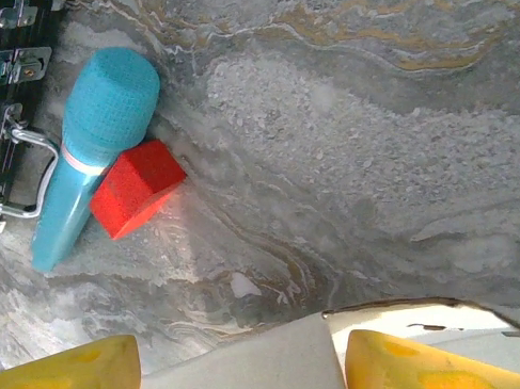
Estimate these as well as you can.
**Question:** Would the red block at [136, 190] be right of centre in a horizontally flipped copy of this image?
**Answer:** Yes

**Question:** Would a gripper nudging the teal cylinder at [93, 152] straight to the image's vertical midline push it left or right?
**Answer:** Right

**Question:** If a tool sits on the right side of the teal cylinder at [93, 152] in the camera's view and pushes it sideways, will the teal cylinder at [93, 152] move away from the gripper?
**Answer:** Yes

